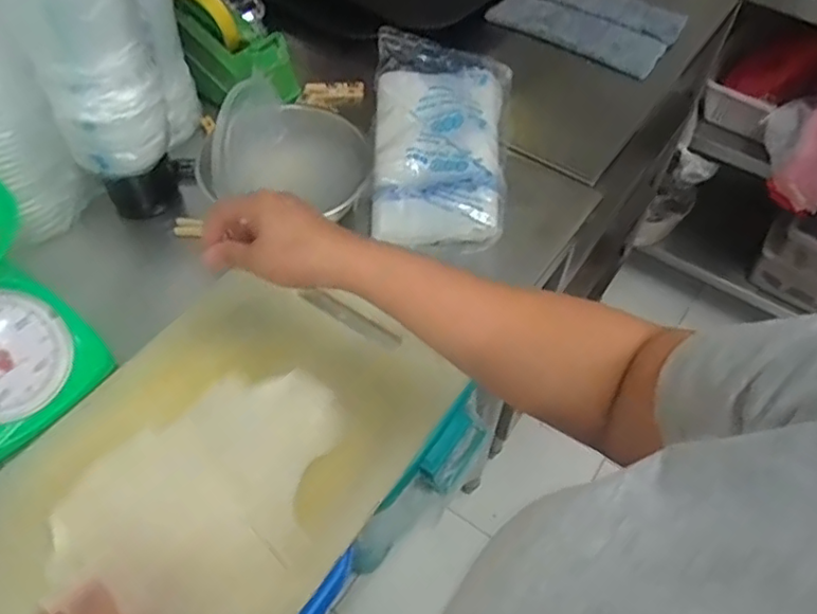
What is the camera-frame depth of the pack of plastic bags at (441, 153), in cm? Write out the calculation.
Edges: (446, 47), (433, 252)
Real size across the line of sight ~ 24.1 cm
Size in the image = sqrt((446 - 433)**2 + (252 - 47)**2) = 205 px
Focal length ~ 650 px
Distance = focal length * real size / size in the image = 650 * 24.1 / 205 = 76.4 cm
